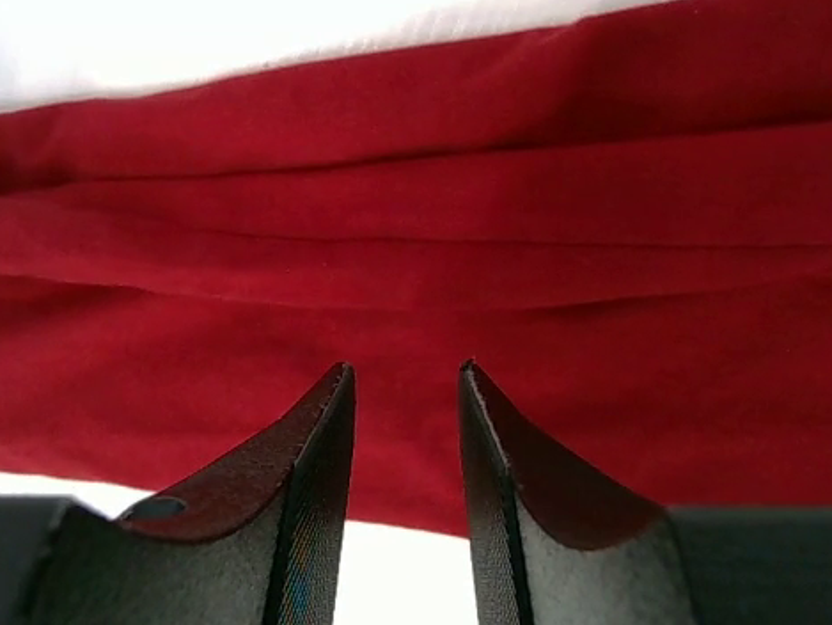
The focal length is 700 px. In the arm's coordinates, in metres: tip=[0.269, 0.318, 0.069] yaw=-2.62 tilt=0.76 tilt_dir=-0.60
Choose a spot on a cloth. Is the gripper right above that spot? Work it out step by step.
Cloth: pixel (547, 215)
Where the gripper would land: (469, 310)
Error right in the image ~ 0.020 m
Error up in the image ~ 0.027 m
Image right, in the arm's axes = (cos(yaw), sin(yaw)) = (cos(-2.62), sin(-2.62)) = (-0.867, -0.498)
Image up, in the arm's axes = (-sin(yaw), cos(yaw)) = (0.498, -0.867)
Move = error right * image right + error up * image up = 0.020 * (-0.867, -0.498) + 0.027 * (0.498, -0.867) = (-0.004, -0.033) m
Target = tip + move = (0.269, 0.318) + (-0.004, -0.033) = (0.265, 0.285) m
Distance to move = sqrt((-0.004)**2 + (-0.033)**2) = 0.033 m
Lined up (within 0.02 m)? 0.033 >= 0.02, so no
